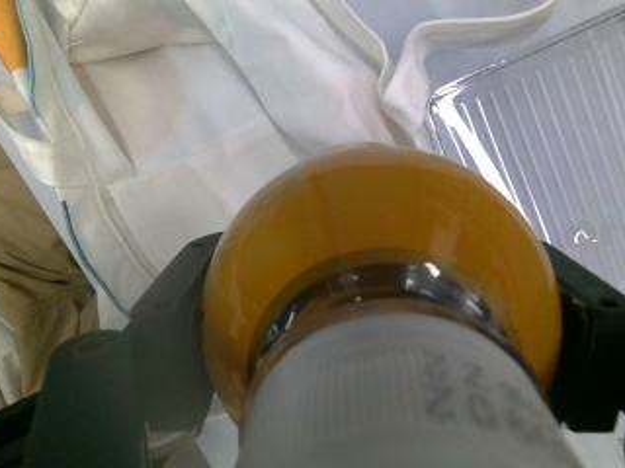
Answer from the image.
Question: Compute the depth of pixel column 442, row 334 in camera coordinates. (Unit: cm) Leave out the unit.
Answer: 6

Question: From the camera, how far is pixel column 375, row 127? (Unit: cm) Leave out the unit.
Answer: 22

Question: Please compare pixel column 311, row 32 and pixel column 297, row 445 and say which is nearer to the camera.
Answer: pixel column 297, row 445

